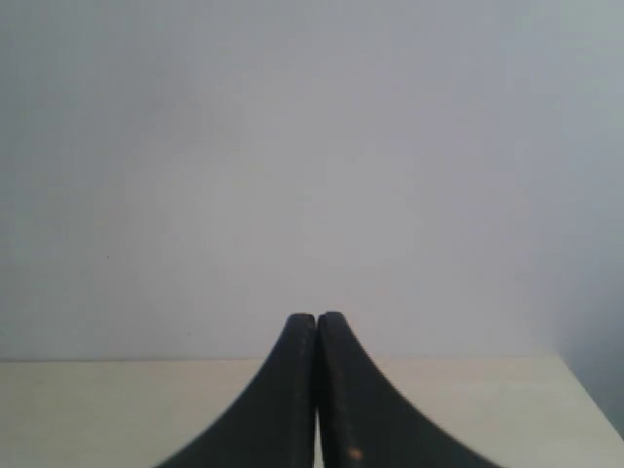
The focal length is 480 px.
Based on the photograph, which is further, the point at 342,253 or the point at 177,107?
the point at 342,253

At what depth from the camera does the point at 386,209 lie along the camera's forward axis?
631 mm

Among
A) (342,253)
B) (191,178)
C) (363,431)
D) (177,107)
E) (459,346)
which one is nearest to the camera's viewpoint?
(363,431)

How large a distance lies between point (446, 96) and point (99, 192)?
1.442ft

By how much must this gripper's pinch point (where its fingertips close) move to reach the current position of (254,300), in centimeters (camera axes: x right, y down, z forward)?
(-8.1, 8.7, 56.2)

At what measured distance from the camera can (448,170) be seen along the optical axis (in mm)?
612

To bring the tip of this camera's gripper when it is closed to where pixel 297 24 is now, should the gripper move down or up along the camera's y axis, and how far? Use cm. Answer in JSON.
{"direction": "up", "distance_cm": 24.3}

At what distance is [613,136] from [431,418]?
422 mm

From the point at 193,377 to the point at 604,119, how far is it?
0.63 m

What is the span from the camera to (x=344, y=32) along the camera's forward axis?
1.756ft

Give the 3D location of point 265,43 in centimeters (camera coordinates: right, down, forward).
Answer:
(-5.0, -19.1, 53.6)

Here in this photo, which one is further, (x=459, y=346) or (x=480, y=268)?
(x=459, y=346)

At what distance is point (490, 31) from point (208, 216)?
403 mm

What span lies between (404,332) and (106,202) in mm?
453

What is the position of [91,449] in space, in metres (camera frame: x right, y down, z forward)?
(-0.254, 0.271, 0.560)

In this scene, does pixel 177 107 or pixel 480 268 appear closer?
pixel 177 107

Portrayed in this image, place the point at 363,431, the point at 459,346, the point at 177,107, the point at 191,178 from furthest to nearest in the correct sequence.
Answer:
the point at 459,346 → the point at 191,178 → the point at 177,107 → the point at 363,431

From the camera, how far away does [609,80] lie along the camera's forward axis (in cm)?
57.4

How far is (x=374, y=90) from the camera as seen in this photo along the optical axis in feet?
1.85

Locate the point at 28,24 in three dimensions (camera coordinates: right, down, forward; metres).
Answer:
(-0.300, -0.203, 0.516)

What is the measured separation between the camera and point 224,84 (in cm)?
55.3

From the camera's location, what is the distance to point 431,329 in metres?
0.72

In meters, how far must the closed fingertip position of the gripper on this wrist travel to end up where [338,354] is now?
0.03

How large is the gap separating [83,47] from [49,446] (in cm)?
45.7

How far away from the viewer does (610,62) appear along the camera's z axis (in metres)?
0.56

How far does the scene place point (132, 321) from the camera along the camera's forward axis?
0.69m

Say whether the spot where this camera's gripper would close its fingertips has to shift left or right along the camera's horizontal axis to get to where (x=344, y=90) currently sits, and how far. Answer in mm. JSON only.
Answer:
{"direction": "right", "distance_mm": 38}
